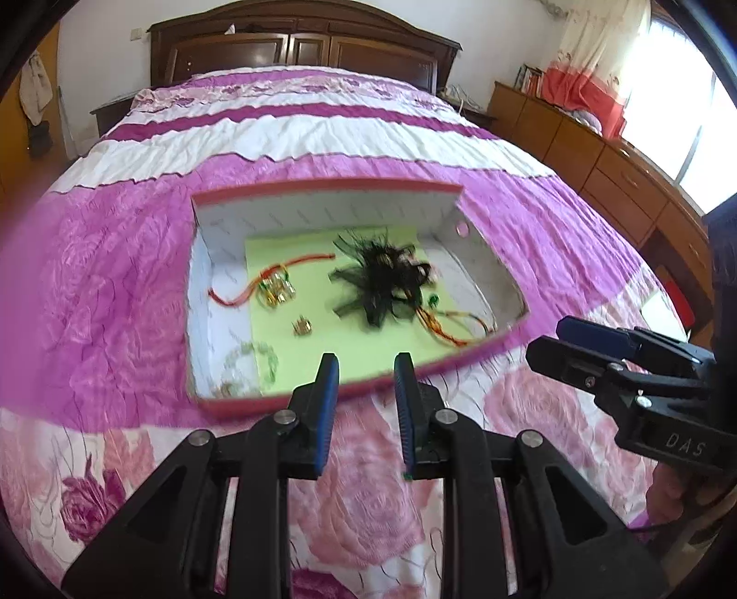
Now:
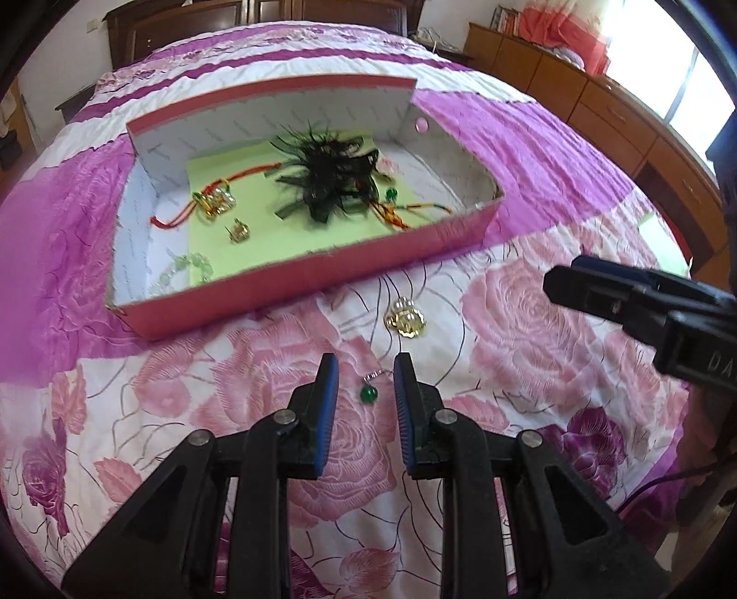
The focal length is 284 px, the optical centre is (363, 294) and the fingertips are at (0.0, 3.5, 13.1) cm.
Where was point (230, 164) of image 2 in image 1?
[287, 248]
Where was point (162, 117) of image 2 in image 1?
[229, 195]
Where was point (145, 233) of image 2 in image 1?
[205, 307]
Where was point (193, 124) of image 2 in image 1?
[258, 206]
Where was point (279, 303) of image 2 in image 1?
[343, 399]
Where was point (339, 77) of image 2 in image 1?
[399, 182]
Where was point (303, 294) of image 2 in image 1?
[362, 392]
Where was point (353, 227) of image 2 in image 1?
[401, 333]
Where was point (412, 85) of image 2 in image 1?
[459, 190]
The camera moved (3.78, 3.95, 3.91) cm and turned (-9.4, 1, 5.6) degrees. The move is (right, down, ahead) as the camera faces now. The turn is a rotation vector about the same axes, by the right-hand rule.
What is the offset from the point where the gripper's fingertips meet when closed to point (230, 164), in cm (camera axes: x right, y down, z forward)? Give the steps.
Same point in image 1: (287, 248)
Lens distortion: too large to triangulate
Depth ~ 22.1 cm
Right of the camera ~ -12.3 cm
Down from the camera ~ -11.9 cm
From the fingertips = (right, down, depth) - fingertips = (-12.3, -11.9, 22.1) - (0.0, 3.5, 13.1) = (-12.3, -15.4, 9.0) cm
Between the fingers? no
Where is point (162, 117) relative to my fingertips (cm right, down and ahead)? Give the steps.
Same point in image 1: (229, 195)
Lens distortion: too large to triangulate
Depth ~ 15.2 cm
Right of the camera ~ -16.3 cm
Down from the camera ~ -14.3 cm
From the fingertips = (right, down, depth) - fingertips = (-16.3, -14.3, 15.2) - (0.0, 3.5, 13.1) = (-16.3, -17.8, 2.1) cm
Between the fingers? no
